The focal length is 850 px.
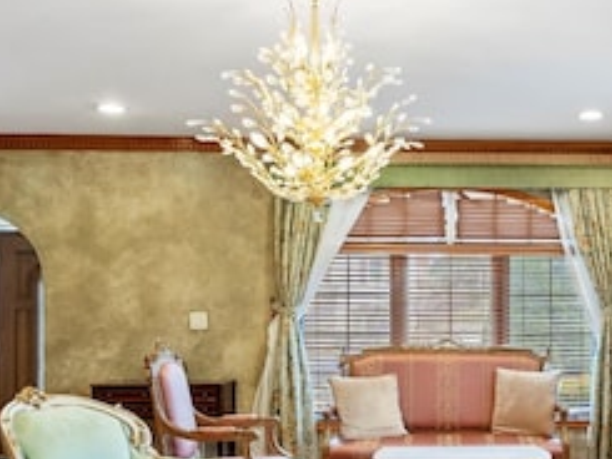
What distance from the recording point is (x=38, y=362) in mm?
8672

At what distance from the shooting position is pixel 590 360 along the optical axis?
6.72 metres

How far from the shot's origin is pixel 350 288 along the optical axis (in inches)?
283

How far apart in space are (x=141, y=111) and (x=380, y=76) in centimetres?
199

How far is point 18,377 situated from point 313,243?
3488mm

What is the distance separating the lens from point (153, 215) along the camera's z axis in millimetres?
7090

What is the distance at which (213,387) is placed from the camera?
6563mm

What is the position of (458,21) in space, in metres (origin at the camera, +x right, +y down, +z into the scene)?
(0.73, -0.98, 4.09)

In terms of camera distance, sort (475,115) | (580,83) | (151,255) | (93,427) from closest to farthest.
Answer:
1. (93,427)
2. (580,83)
3. (475,115)
4. (151,255)

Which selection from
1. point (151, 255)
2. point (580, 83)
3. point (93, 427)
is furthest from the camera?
point (151, 255)

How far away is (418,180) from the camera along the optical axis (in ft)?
22.1

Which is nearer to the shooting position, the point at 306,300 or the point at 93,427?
the point at 93,427

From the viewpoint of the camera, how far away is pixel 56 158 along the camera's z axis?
285 inches

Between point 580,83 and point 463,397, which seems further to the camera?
point 463,397

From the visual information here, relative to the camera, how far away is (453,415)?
253 inches

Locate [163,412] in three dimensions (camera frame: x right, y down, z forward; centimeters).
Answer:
(-83, 112, 538)

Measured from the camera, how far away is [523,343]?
694 cm

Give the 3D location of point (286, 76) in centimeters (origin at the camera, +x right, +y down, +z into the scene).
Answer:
(-6, -66, 395)

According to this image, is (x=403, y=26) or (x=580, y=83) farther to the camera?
(x=580, y=83)

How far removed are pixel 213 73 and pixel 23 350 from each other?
450cm

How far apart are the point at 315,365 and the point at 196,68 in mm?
2898

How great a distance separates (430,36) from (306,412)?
11.2 ft

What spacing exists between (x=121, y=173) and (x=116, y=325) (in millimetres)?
1183
